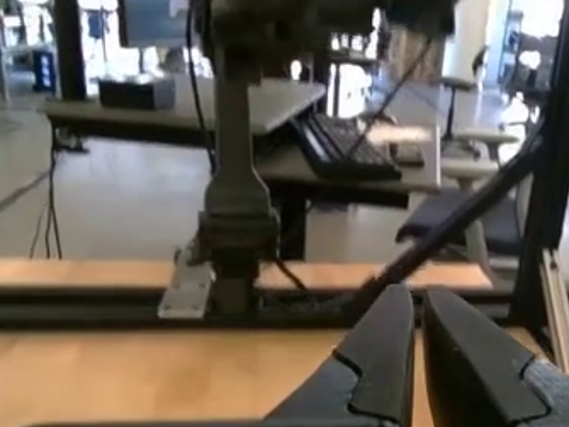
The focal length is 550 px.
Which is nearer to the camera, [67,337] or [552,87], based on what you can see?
[552,87]

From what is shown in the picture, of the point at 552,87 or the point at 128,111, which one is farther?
the point at 128,111

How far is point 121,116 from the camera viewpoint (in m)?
1.087

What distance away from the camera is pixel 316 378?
0.227ft

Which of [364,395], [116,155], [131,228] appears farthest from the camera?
[116,155]

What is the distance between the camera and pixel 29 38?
5.363 meters

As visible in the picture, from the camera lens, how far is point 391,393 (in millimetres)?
64

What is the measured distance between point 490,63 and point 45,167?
3444mm

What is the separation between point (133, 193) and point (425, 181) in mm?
2904

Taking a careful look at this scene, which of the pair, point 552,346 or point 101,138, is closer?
point 552,346

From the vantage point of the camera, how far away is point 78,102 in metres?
1.153

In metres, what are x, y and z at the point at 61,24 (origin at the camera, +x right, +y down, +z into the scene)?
(-0.423, -0.365, 1.123)

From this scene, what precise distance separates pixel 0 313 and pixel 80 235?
248.8 cm

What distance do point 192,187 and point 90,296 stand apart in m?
3.114

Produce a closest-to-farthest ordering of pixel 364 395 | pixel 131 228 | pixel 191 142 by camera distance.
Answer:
pixel 364 395 < pixel 191 142 < pixel 131 228

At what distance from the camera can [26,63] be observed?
5660 mm

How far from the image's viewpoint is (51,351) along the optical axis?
1.998 ft

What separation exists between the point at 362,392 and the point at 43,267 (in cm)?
78.2

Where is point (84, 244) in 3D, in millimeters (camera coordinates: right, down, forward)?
(-994, 154, 2937)

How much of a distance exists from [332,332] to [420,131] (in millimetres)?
831

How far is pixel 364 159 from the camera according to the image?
1012 millimetres

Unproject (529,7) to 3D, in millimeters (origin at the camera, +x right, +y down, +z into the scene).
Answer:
(1922, -1621, 4074)

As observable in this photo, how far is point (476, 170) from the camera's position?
152.5 cm
